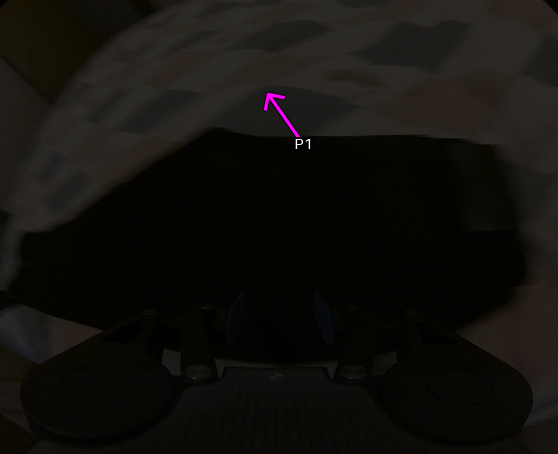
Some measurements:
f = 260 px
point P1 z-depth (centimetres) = 31
